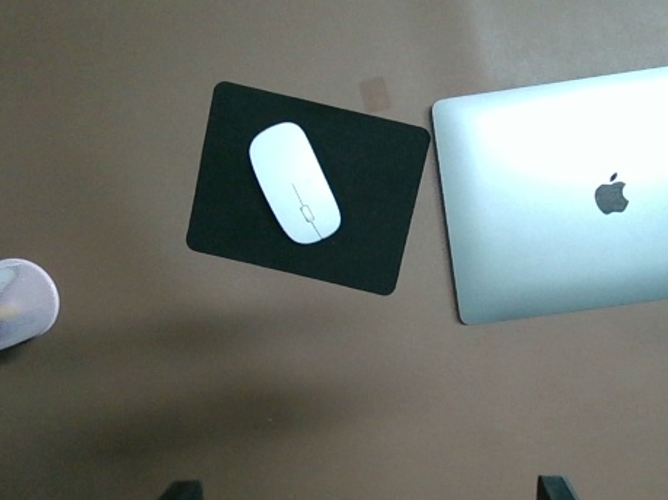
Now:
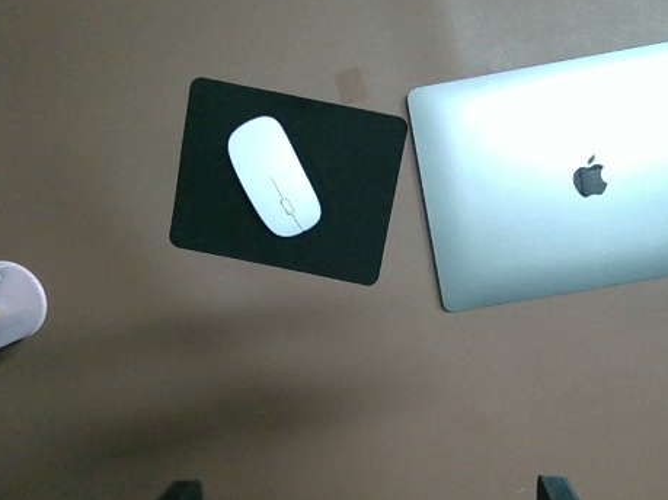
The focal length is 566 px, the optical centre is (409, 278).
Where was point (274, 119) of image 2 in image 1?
[297, 126]
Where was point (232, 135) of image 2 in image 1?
[254, 140]
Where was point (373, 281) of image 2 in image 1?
[390, 291]
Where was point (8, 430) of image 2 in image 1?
[13, 430]
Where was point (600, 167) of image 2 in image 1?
[622, 185]
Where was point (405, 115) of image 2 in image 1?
[428, 126]
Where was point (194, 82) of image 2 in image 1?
[217, 85]
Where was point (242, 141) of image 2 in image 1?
[264, 147]
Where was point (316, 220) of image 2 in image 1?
[335, 228]
